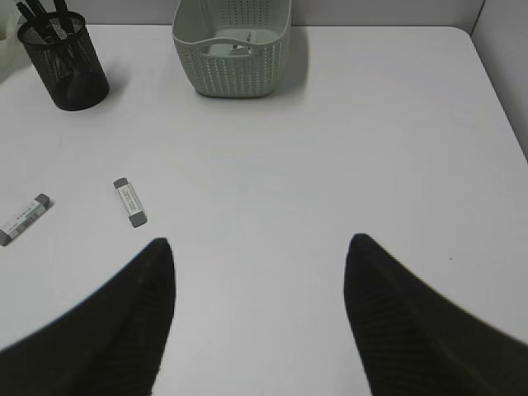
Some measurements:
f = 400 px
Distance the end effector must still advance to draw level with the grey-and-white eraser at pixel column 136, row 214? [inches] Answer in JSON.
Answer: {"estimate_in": 10.9}
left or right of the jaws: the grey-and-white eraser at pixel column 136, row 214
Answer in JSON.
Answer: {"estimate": "left"}
